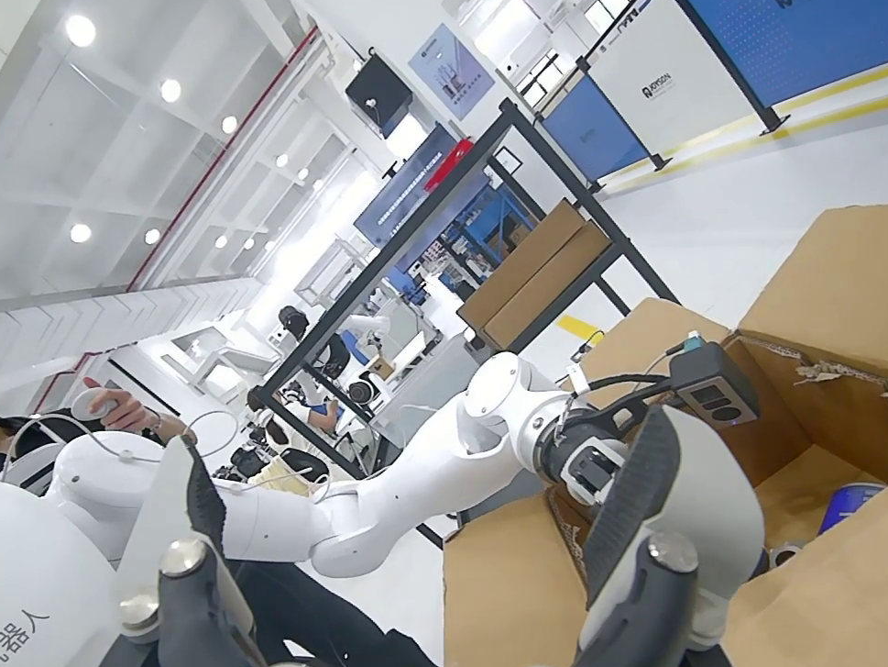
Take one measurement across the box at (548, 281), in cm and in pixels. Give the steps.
Actual span ≈ 30.5 cm
Endpoints: (490, 340), (600, 230)
Span in the image = √((600 - 490)² + (340 - 230)²) = 156 px
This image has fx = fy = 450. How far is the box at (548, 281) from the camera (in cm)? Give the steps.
Distance from the camera = focal length × actual span / span in the image = 450 × 30.5 / 156 = 88.0 cm
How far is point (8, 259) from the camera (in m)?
3.740
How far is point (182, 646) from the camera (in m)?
0.067
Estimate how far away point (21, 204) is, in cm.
357.7
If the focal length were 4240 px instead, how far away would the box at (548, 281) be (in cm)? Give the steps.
Distance from the camera = focal length × actual span / span in the image = 4240 × 30.5 / 156 = 829.0 cm
